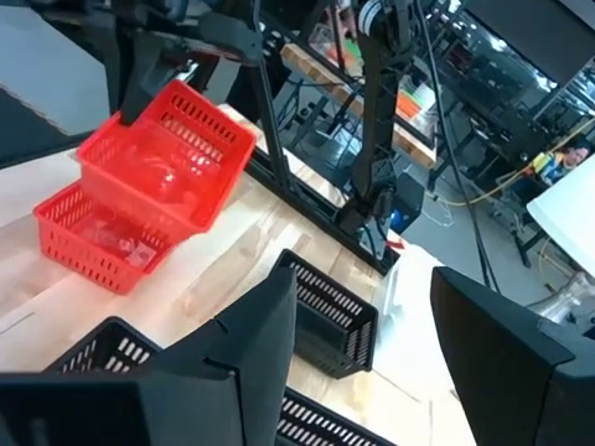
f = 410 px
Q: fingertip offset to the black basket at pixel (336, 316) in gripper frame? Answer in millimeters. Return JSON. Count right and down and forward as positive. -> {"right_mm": -10, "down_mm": 252, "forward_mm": 369}
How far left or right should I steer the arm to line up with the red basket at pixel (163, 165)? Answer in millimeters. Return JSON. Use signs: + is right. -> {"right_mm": -174}
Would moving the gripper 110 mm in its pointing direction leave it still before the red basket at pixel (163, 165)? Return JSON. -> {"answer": true}
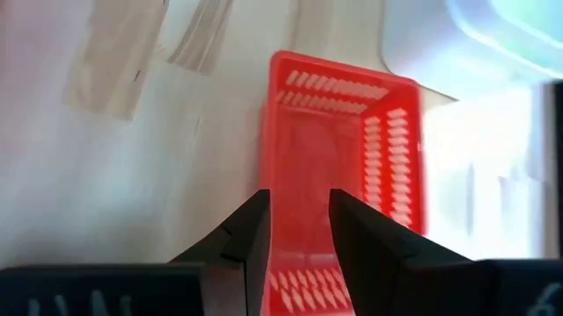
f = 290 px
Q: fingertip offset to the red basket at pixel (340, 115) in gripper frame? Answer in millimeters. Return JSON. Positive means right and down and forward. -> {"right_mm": 38, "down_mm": -7, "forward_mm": 131}
